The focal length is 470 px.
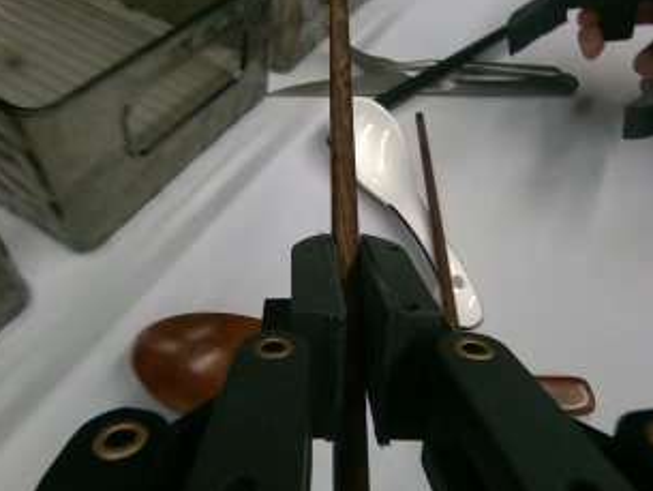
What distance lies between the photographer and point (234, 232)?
21.7 cm

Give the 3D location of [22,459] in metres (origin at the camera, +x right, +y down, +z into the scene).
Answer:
(-0.101, 0.071, 0.149)

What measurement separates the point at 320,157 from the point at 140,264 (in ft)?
0.368

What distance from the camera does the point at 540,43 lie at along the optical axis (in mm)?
372

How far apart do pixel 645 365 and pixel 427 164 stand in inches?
5.58

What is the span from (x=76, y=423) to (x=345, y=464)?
0.397ft

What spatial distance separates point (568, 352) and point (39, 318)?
8.87 inches

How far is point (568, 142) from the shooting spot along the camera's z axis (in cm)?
30.6

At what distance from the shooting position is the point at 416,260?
229 mm

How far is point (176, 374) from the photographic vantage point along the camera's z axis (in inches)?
6.22

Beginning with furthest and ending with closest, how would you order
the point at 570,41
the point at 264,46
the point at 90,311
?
the point at 570,41 → the point at 264,46 → the point at 90,311

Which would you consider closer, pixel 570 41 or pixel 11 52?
pixel 11 52

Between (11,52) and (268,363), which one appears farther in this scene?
(11,52)

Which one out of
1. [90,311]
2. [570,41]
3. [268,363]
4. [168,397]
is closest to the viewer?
[268,363]

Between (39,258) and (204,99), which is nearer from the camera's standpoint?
(39,258)

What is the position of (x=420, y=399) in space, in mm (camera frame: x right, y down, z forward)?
(15, 25, 76)

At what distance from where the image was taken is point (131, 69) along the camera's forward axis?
0.525 feet

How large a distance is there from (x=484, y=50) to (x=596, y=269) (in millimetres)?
181

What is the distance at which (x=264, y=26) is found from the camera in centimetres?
23.4

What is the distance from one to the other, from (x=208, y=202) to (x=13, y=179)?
0.082 metres

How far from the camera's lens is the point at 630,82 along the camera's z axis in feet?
1.196

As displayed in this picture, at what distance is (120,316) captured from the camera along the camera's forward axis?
7.21 inches

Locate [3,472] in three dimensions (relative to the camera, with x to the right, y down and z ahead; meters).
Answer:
(-0.105, 0.074, 0.146)
